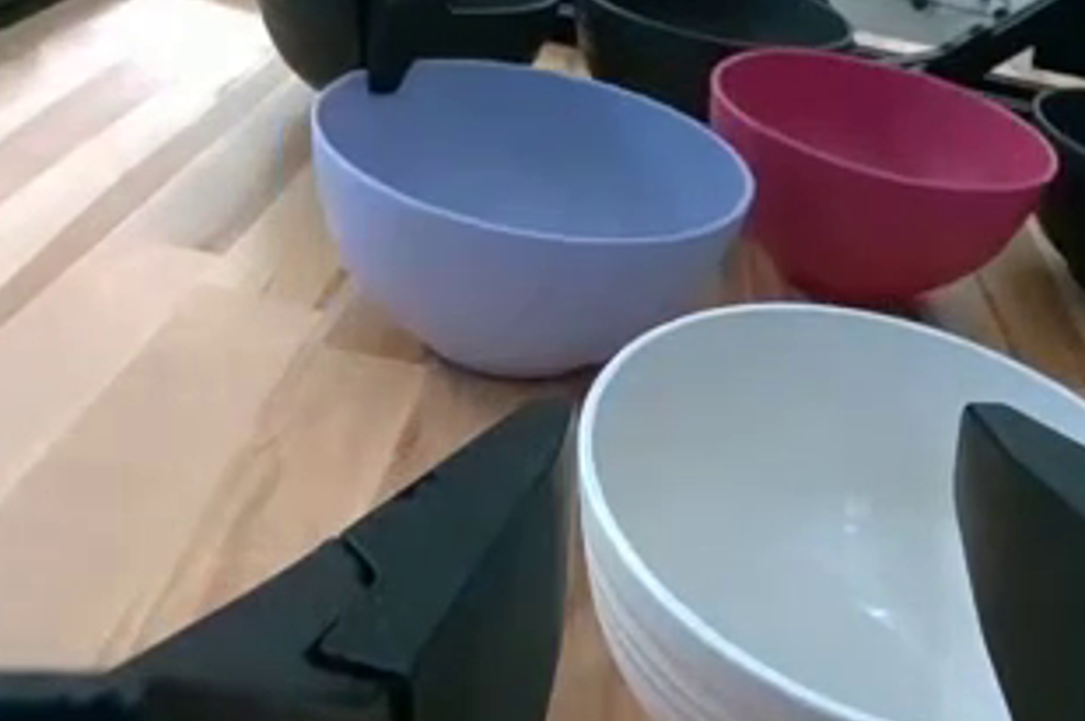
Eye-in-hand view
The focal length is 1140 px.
**Question:** What camera-frame translation would place the lavender bowl at (540, 201) exactly where the white bowl at (771, 547) is (left/right, up/down, forward/back)? (in m)
**Answer:** 0.082 m right, 0.104 m down and 0.134 m back

**Question:** From this view, does the lavender bowl at (540, 201) appear wider than 0.3 m? (yes/no)
**Answer:** No

